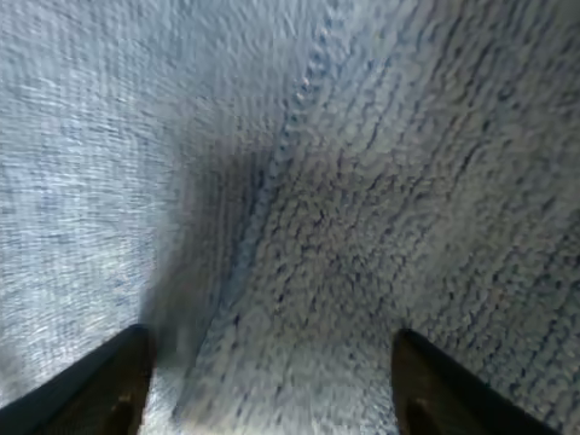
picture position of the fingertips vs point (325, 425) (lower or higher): higher
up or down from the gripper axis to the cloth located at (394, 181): up
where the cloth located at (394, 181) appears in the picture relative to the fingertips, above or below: above
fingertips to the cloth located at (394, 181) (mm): 51
